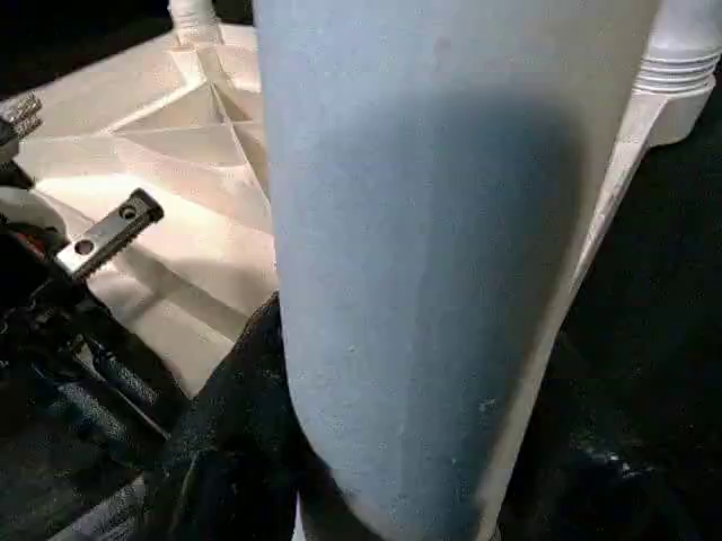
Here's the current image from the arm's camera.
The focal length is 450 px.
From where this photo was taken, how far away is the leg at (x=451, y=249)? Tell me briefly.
Close to 4.9 centimetres.
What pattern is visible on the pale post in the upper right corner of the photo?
Horizontal ridges or rings
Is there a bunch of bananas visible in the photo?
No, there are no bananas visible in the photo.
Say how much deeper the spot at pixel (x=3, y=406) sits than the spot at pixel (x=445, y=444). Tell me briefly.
Something like 15.3 centimetres.
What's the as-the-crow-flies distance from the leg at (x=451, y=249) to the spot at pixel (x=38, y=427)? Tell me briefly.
24.4 centimetres or so.
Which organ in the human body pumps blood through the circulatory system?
The heart
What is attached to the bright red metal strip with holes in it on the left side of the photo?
The metal strip with holes is silver-grey, not bright red.
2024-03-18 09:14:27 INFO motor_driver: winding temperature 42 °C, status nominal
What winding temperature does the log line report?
42 °C
